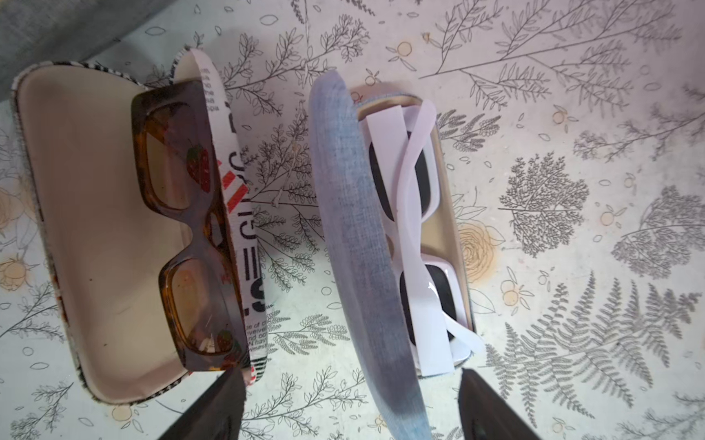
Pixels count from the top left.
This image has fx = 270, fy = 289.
foreground pick, the spot at pixel <103, 51> vs the denim case @ <358, 245> = the denim case @ <358, 245>
viewer distance to the spot at pixel <109, 348> = 14 centimeters
the spot at pixel <232, 437> range from camera = 8 centimeters
d(the spot at pixel <643, 60>, the spot at pixel <672, 351>) = 19 centimeters
the spot at pixel <109, 348> to the spot at pixel <103, 51> straight line = 16 centimeters
the spot at pixel <232, 437> to the denim case @ <358, 245> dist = 7 centimeters
3D dist the spot at pixel <78, 330> to the spot at pixel <369, 4> = 22 centimeters
